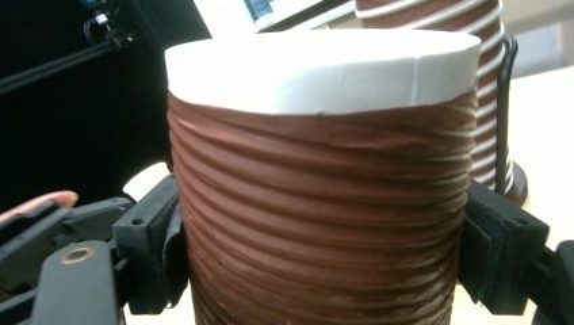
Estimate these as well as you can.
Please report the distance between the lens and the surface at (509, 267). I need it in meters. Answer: 0.066
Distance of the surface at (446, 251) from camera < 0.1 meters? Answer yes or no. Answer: yes
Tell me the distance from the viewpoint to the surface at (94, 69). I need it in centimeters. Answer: 122.8
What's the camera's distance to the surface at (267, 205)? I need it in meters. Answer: 0.051
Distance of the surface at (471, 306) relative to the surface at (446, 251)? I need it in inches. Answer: 7.0
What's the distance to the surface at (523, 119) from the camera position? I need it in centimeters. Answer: 32.1
